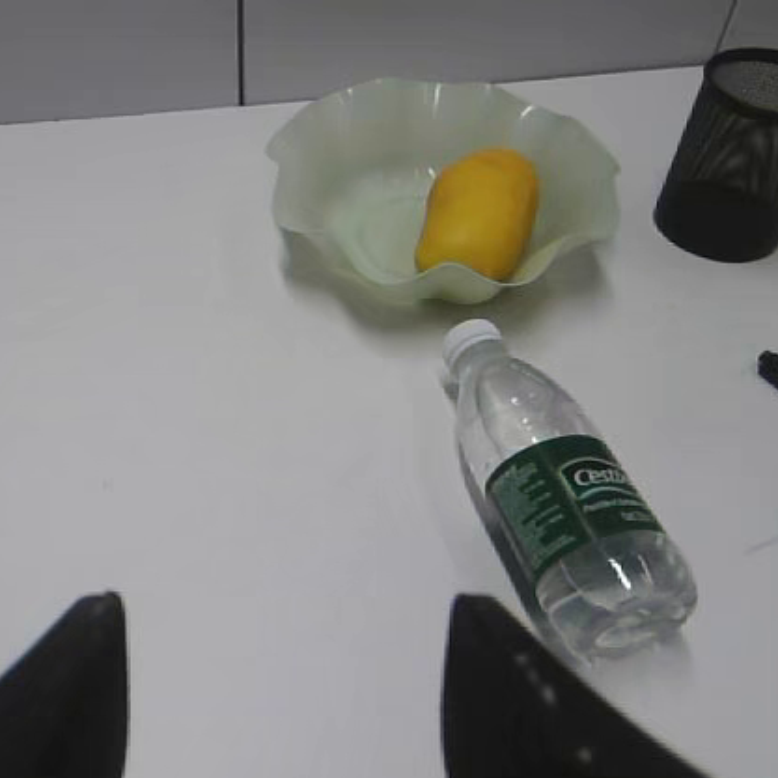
The estimated length of the bottle is 6.9 inches.
To fit around the bottle, the fingers should spread 2.7 inches.
